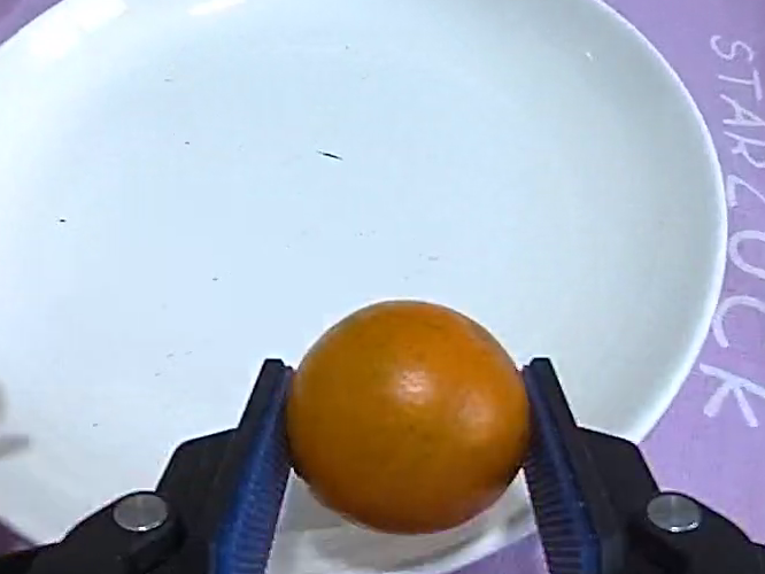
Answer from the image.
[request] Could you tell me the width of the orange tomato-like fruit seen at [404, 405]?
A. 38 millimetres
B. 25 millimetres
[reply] A
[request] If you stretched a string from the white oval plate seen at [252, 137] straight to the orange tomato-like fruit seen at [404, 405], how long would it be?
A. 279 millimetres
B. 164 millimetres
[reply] B
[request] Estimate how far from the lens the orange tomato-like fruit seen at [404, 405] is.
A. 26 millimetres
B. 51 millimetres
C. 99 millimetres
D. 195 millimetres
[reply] C
